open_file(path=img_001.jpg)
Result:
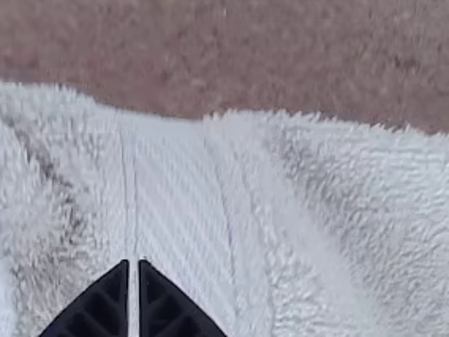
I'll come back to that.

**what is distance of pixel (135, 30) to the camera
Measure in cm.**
20.1 cm

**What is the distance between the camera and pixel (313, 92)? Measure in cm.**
21.1 cm

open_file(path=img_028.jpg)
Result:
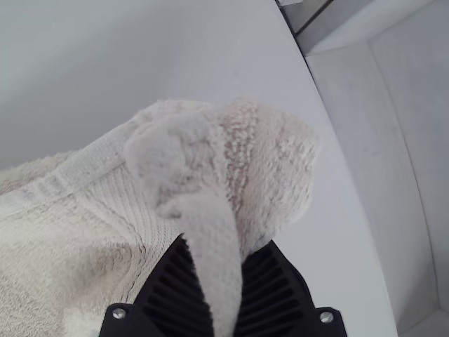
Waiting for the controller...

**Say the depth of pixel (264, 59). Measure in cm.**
17.5 cm

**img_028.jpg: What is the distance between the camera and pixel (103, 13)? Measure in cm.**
16.5 cm

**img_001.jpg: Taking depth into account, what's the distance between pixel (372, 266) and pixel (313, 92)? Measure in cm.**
4.4 cm

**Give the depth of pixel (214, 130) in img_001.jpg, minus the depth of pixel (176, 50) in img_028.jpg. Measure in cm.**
3.0 cm

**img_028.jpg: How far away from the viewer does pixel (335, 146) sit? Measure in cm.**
18.2 cm

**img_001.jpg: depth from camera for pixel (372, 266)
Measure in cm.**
20.6 cm

